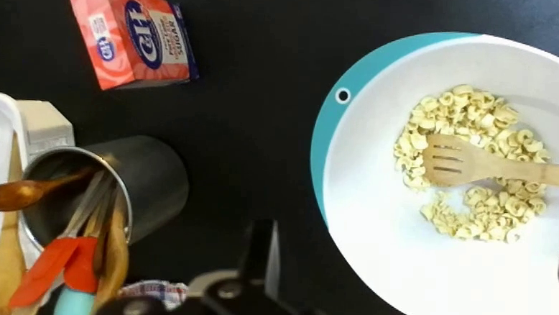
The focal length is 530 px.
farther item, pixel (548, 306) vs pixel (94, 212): pixel (94, 212)
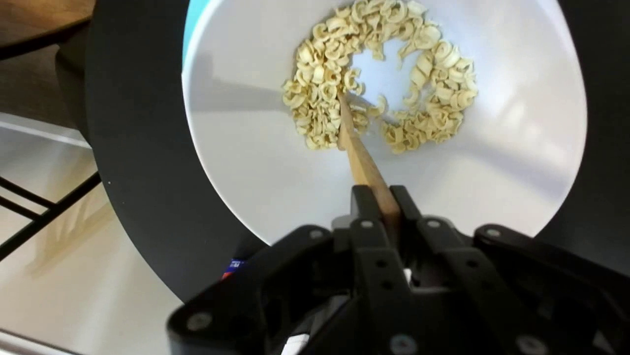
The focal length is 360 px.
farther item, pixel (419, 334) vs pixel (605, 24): pixel (605, 24)
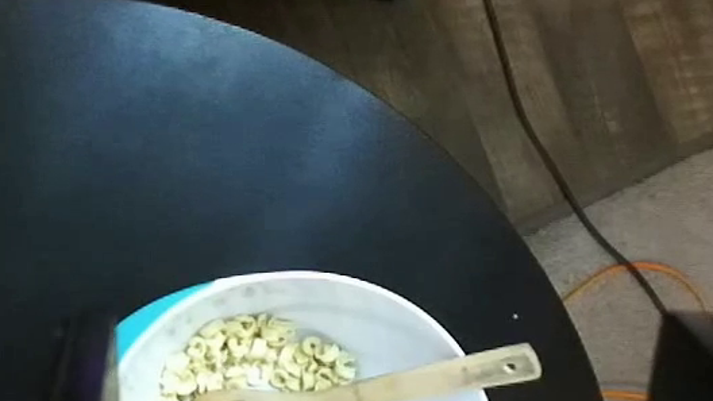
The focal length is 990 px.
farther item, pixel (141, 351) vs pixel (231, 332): pixel (231, 332)
